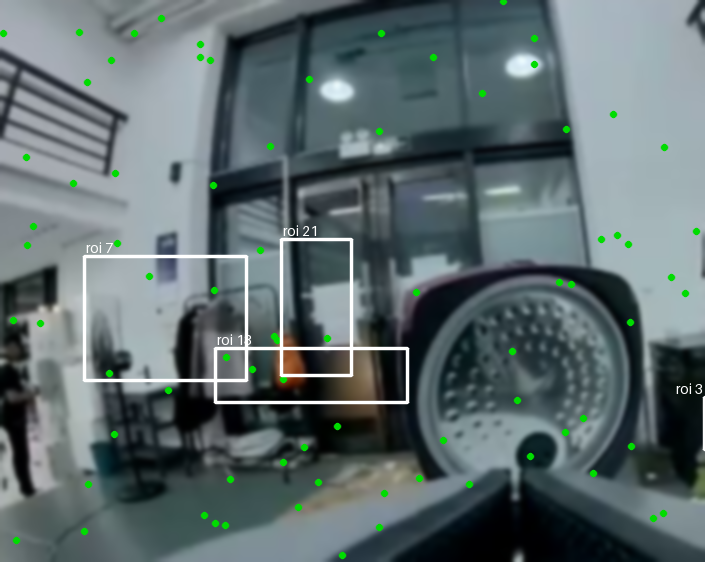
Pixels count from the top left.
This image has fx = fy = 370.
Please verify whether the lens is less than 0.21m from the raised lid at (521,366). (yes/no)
no
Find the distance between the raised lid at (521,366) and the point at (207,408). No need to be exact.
The distance is about 3.6m.
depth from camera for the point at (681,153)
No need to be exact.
It's roughly 2.0m from the lens.
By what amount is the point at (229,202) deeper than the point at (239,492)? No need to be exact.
Around 1.2m, I think.
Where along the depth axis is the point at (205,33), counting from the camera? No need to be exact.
Somewhere near 3.9m.
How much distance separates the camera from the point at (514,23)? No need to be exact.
The camera is 3.0m from the point at (514,23).
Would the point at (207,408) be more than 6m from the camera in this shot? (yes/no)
no
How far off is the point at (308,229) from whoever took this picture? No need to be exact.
Depth: 3.5m.
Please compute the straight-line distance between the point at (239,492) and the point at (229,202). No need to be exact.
Looks like 2.6m.
